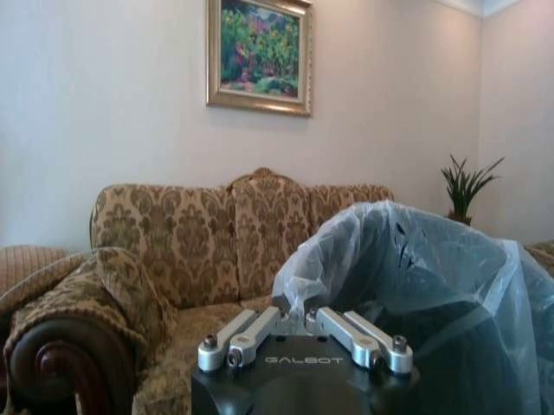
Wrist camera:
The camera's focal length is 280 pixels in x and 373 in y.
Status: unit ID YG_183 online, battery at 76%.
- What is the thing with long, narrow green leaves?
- A potted plant
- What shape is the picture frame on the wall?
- The picture frame is rectangular.
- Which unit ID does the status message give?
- YG_183
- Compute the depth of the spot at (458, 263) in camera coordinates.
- I'd estimate 0.25 m.
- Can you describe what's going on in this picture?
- A robot gripper is in the foreground of a living room, beside a dark container lined with a translucent plastic bag. Behind it is an ornate patterned sofa against a pale wall. A framed painting hangs above, and a leafy plant stands off to the right.
